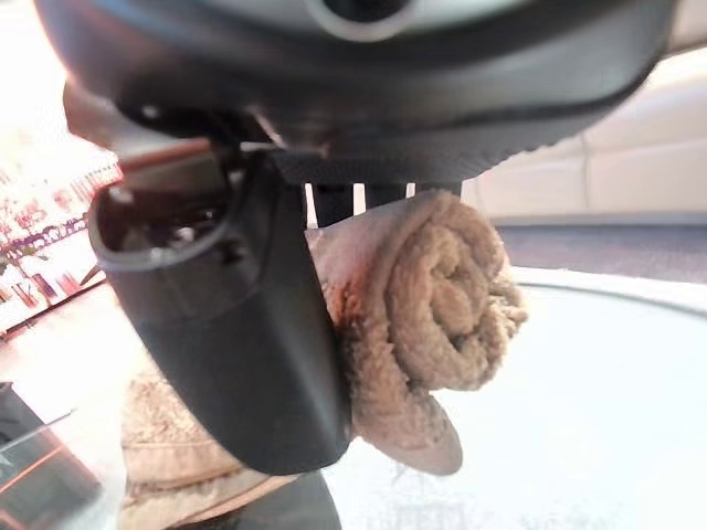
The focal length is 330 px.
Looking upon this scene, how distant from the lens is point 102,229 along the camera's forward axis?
61mm

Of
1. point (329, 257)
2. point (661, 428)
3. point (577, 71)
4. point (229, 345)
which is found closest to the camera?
point (577, 71)

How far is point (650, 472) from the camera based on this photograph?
0.445 ft

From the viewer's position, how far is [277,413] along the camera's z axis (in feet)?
0.271

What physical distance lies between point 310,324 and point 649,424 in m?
0.176

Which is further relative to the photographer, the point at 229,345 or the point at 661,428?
the point at 661,428

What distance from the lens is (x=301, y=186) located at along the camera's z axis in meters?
0.077

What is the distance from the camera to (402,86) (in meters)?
0.051

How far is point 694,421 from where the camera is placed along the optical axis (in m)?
0.148

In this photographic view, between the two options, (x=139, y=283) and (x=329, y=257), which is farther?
(x=329, y=257)

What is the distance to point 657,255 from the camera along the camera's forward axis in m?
0.700

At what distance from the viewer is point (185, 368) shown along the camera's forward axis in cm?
7.2

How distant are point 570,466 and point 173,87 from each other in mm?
198

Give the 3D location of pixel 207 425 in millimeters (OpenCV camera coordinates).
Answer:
(-34, 36, 80)

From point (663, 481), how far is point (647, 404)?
52mm

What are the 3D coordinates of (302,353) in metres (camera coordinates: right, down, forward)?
(-0.011, 0.019, 0.078)

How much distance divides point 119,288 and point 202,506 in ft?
0.317

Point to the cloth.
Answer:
[424, 310]
